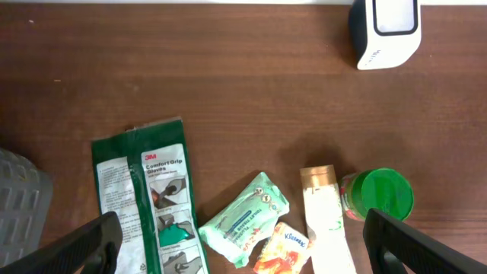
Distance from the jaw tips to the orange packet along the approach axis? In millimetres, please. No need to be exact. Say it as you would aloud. One hundred fifty-seven millimetres
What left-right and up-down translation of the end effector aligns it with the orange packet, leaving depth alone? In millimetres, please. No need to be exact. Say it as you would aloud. Right fifty-six millimetres / down two hundred nine millimetres
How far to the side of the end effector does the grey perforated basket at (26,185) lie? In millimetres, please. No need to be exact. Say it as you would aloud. Left two hundred sixty-four millimetres
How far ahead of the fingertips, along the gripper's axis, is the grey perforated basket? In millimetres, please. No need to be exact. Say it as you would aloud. One hundred sixty-nine millimetres
